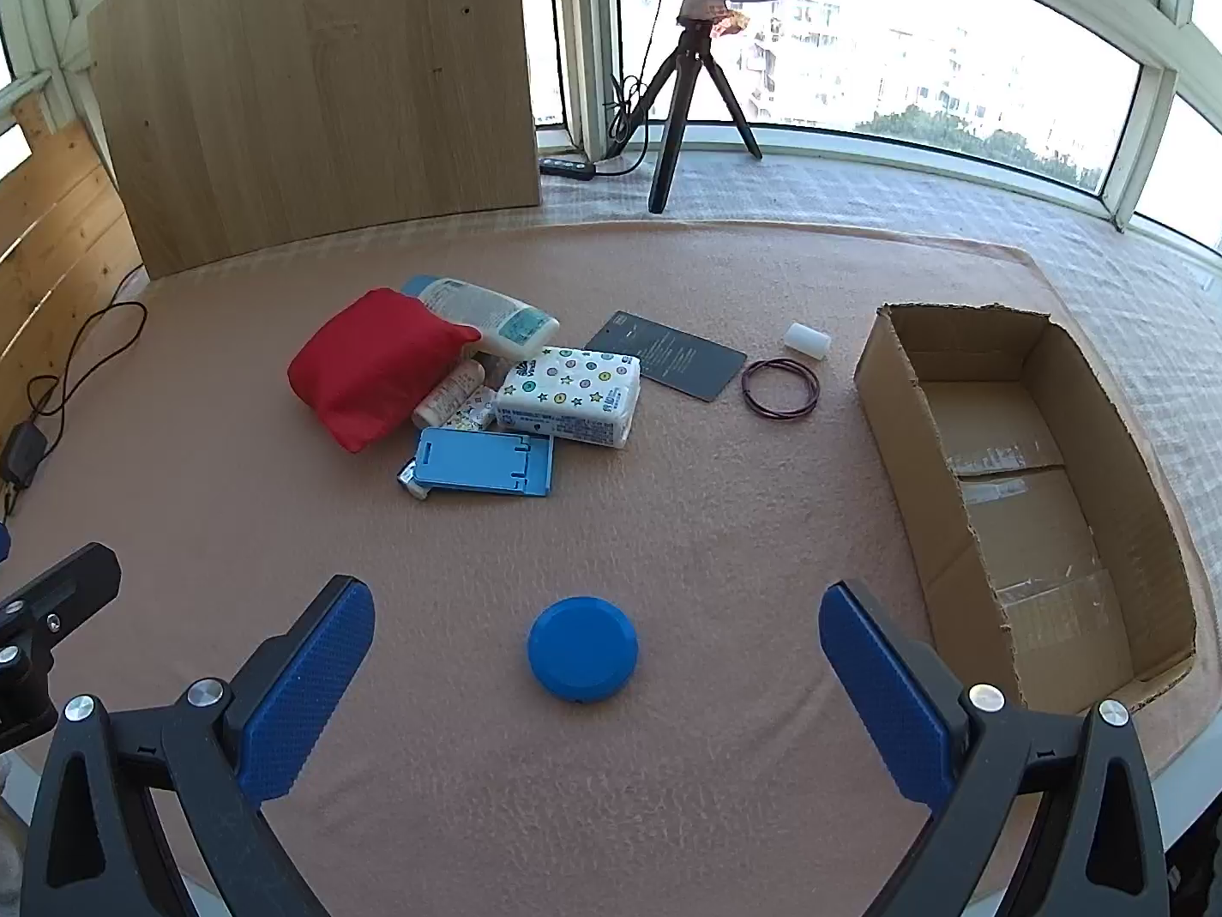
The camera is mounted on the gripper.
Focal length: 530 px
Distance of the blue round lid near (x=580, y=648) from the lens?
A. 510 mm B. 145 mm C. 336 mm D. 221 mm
D.

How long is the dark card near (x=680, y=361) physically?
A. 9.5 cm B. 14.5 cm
A.

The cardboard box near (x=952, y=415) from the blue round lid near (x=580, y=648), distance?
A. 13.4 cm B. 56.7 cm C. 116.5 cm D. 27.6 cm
D.

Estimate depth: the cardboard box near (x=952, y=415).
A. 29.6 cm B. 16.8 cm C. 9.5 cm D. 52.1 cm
A.

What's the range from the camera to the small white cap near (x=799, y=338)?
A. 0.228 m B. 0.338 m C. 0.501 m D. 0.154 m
B.

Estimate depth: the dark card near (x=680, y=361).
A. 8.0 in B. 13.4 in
B.

